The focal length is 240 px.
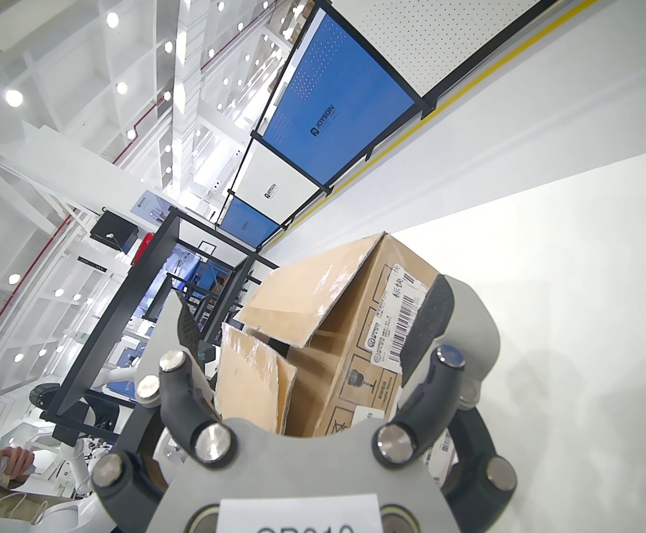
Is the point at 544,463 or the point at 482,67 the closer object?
the point at 544,463

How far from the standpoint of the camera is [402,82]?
1857 millimetres

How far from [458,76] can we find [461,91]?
113 mm

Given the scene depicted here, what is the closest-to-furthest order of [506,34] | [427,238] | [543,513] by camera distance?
[543,513] < [427,238] < [506,34]

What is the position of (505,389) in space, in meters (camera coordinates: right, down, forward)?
(0.175, 0.110, 0.213)

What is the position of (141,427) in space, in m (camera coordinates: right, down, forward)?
(-0.053, 0.049, 0.073)

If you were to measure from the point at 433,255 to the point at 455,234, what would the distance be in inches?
1.69

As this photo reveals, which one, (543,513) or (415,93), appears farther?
(415,93)

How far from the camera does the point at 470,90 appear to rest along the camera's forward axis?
5.274 ft

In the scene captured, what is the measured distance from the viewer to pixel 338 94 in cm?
208.6

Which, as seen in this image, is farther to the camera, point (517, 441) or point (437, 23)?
point (437, 23)

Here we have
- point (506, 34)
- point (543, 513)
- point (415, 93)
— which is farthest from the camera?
point (415, 93)

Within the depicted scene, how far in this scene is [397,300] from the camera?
0.20m

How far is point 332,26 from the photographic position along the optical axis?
1671 millimetres

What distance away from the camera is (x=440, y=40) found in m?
1.55

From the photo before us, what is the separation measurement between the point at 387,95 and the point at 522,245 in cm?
227.9

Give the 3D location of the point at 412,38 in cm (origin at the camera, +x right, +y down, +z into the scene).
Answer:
(71.2, -165.3, 159.4)

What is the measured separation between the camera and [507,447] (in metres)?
0.19

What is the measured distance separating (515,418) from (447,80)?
2381 millimetres

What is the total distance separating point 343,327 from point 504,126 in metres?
1.59

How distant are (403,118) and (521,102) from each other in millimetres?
1106

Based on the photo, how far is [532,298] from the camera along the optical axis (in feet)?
0.74

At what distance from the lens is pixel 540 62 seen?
113.6 cm
